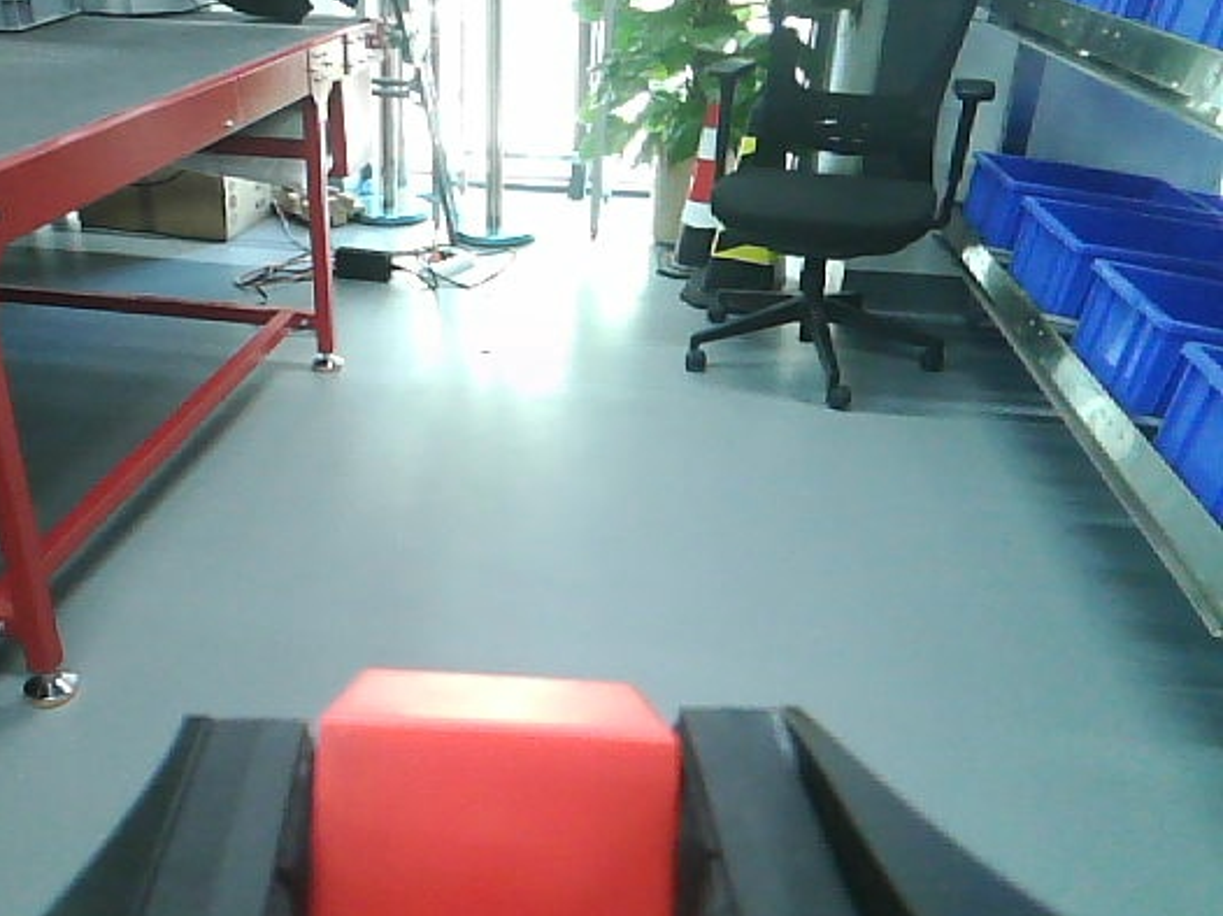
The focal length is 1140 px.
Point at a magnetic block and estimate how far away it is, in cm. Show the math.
Position in the image: (496, 810)
Opposite edges: (313, 868), (671, 886)
Apparent size = √((671 − 313)² + (886 − 868)²) = 358 px
Physical size ≈ 3.0 cm
Depth = focal length × physical size ÷ apparent size = 1140 × 3.0 ÷ 358 = 9.6 cm
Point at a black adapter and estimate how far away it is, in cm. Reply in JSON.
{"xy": [356, 263], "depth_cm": 344.6}
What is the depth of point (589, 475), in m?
2.328
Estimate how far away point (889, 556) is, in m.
2.052
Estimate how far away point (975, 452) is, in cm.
239.8
